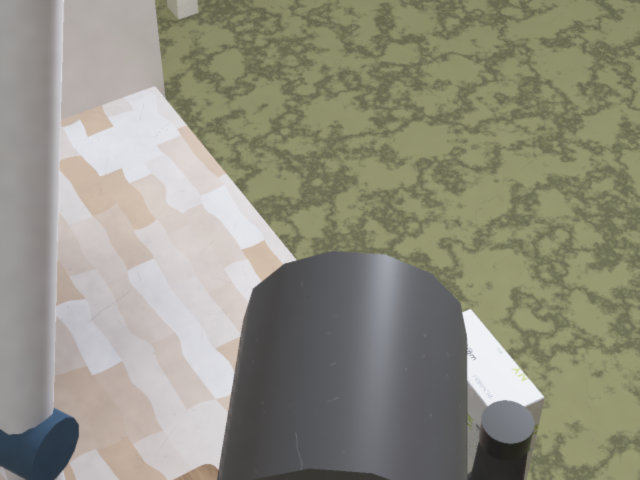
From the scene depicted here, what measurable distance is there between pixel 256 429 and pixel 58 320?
27.50 inches

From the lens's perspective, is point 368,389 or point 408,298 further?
point 408,298

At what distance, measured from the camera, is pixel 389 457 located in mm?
466

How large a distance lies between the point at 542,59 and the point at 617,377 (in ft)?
3.02

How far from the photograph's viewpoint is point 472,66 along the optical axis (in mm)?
2833

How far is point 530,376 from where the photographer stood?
221.1 cm

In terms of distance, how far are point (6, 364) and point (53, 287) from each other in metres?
0.06

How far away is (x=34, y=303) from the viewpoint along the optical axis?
789mm

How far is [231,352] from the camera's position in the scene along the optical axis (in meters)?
1.12

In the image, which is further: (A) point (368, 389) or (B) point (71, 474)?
(B) point (71, 474)

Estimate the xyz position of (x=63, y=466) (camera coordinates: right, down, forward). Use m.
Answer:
(-0.182, 0.161, 0.880)

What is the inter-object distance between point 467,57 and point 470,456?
204.2 cm

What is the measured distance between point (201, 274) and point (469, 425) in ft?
1.26

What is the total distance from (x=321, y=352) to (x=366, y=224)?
1.98 metres

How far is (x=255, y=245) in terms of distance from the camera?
1218mm

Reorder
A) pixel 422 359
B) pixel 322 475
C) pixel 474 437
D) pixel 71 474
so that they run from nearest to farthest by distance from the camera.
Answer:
pixel 322 475
pixel 422 359
pixel 474 437
pixel 71 474

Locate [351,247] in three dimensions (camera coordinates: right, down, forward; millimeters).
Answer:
(62, 15, 2432)

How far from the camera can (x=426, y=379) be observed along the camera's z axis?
500mm

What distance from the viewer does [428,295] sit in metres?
0.53

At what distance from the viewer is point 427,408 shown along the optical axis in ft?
1.61

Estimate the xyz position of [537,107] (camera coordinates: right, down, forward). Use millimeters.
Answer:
(479, -292, 2732)

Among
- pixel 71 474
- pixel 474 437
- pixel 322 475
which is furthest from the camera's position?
pixel 71 474

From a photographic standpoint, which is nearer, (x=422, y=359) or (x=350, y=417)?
(x=350, y=417)
